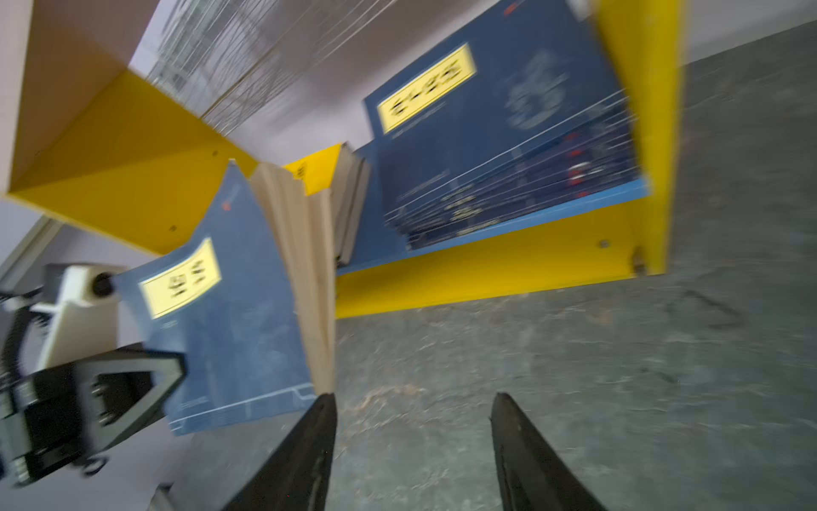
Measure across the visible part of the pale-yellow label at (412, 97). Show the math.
Real size ≈ 8.9 cm
Edge pixels: (381, 120), (471, 57)
Apparent size = sqrt((471 - 381)^2 + (120 - 57)^2) = 110 px
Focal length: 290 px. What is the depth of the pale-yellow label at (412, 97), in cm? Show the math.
Depth = focal length * real size / apparent size = 290 * 8.9 / 110 = 23.5 cm
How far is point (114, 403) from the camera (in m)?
0.20
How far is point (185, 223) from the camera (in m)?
0.40
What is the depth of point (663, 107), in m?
0.14
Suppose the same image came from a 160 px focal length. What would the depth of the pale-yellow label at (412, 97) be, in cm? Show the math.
Depth = focal length * real size / apparent size = 160 * 8.9 / 110 = 12.9 cm
